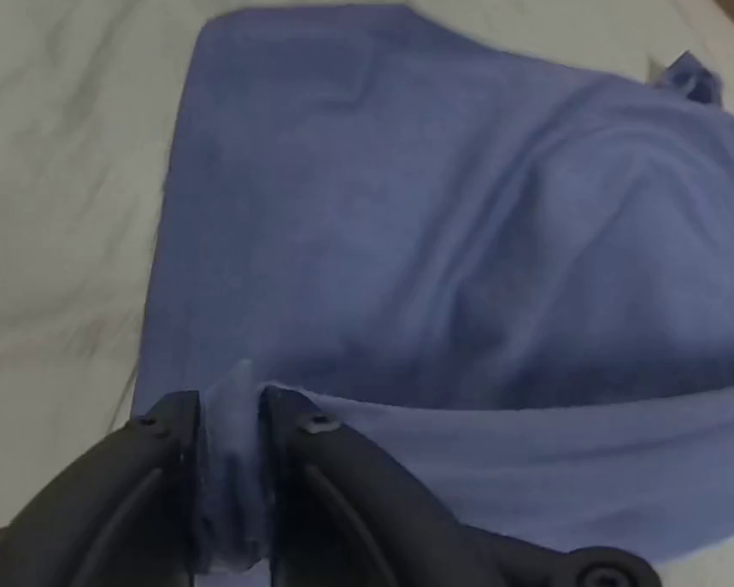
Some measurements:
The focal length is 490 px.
Question: Would you say the surface at (69, 200) or the surface at (616, 175) is farther from the camera?
(a) the surface at (616, 175) (b) the surface at (69, 200)
Answer: (a)

Question: Is it more than 100 mm from the camera to the surface at (594, 255)?
(a) Yes (b) No
Answer: (a)

Question: Checking: how far is the surface at (210, 68) from my camera right now?
(a) 250 mm (b) 408 mm
Answer: (a)

Question: Camera-to-surface at (96, 145) range?
(a) 210 mm (b) 383 mm
Answer: (a)

Question: the depth at the surface at (260, 357)?
(a) 199 mm (b) 691 mm (c) 1288 mm (d) 371 mm
Answer: (a)

Question: What depth does the camera see the surface at (11, 196) at?
(a) 387 mm (b) 184 mm
Answer: (b)

Question: Distance between the surface at (594, 255) and the surface at (616, 175) please
(a) 118 mm (b) 79 mm
Answer: (b)

Question: How far is it from the surface at (210, 68) over to the surface at (11, 196)?
(a) 72 mm (b) 137 mm
Answer: (b)

